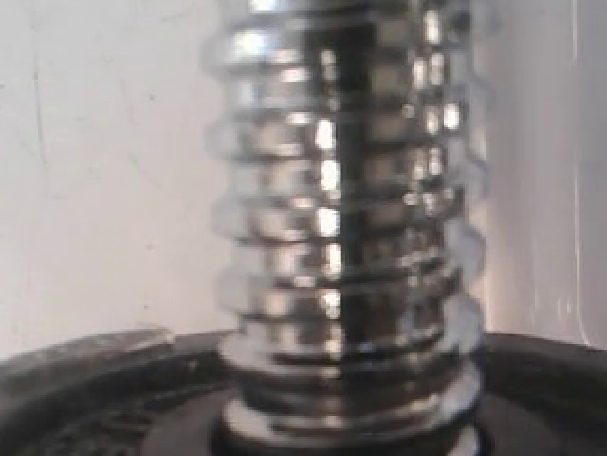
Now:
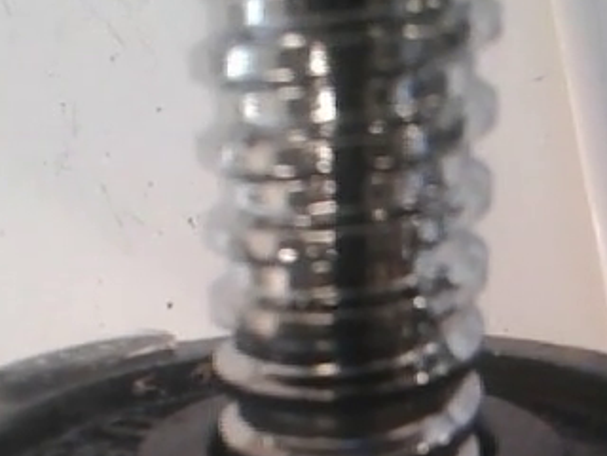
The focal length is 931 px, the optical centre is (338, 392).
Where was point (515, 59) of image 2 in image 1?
out of view
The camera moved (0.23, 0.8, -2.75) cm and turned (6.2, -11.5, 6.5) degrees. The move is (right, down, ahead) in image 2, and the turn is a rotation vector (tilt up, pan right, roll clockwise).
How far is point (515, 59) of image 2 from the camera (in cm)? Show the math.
Same point in image 1: out of view, so can't triangulate
Depth by eye ≈ 18.0 cm
